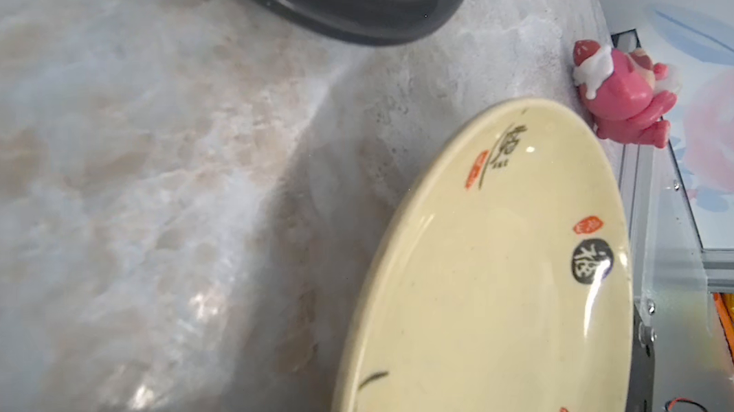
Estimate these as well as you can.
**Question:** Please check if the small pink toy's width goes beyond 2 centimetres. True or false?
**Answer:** True

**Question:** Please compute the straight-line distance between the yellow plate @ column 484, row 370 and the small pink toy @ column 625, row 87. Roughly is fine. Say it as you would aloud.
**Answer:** Sixteen centimetres

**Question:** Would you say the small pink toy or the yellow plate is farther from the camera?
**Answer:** The small pink toy

